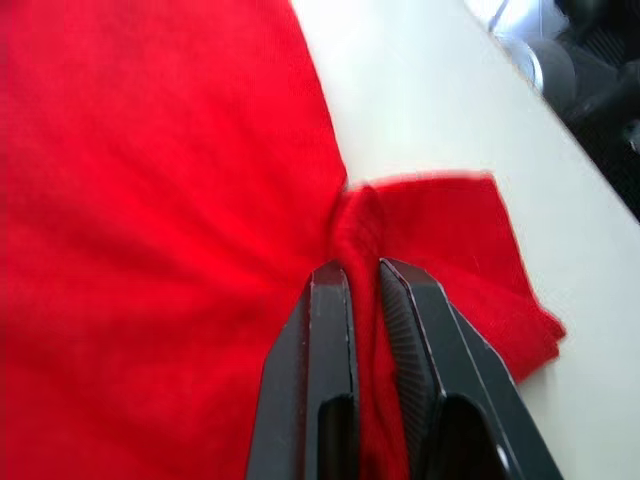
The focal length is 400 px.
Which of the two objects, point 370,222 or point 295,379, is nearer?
point 295,379

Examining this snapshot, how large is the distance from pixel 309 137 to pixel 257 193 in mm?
25

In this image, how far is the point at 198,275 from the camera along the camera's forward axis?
10.1 cm

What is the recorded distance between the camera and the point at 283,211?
11.1 centimetres

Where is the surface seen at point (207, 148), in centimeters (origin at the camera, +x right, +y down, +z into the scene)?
(-3.4, -2.8, 12.2)

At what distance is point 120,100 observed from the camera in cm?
13.2

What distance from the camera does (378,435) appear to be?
7.3 centimetres

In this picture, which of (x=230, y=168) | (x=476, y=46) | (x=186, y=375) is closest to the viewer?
(x=186, y=375)

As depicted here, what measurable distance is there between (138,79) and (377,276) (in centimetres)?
10.9

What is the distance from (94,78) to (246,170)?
0.070 metres

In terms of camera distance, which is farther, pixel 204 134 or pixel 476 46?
pixel 476 46

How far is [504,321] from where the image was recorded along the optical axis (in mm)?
99

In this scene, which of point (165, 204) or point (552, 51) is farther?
point (552, 51)

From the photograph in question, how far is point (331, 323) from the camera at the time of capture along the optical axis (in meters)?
0.069

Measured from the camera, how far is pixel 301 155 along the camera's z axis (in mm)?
118

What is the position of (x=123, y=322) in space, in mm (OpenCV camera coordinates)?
(-47, 20, 95)

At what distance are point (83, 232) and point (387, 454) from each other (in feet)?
0.307

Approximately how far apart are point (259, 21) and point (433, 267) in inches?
4.40

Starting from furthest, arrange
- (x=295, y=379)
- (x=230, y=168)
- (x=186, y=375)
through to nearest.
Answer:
1. (x=230, y=168)
2. (x=186, y=375)
3. (x=295, y=379)

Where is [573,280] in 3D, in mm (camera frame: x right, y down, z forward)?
(77, 13, 118)

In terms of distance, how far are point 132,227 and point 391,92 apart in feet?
0.344

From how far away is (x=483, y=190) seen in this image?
0.128 meters

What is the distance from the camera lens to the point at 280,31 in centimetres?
14.8
